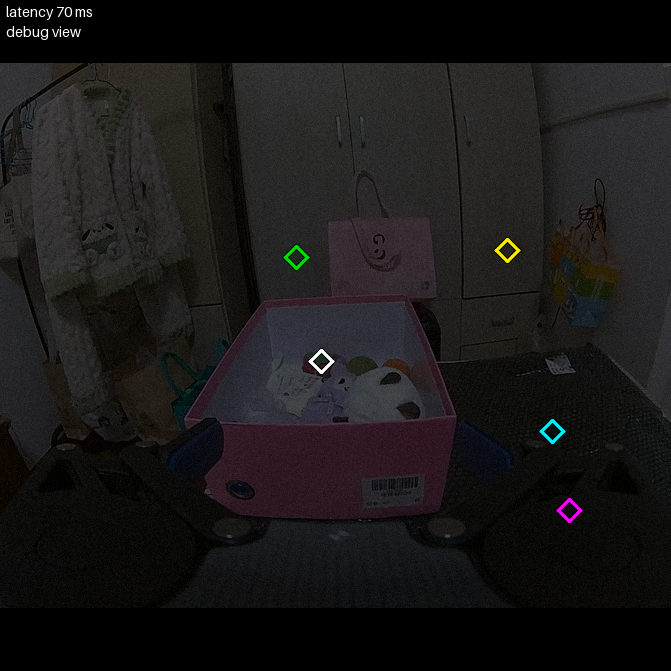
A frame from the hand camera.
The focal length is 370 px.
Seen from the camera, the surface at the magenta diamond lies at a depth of 5.6 cm.
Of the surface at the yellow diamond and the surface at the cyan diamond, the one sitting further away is the surface at the yellow diamond.
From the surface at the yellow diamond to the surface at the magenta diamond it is 130.4 cm.
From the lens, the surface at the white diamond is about 47.8 cm away.
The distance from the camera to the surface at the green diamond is 116.0 cm.
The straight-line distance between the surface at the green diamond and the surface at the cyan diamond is 96.0 cm.
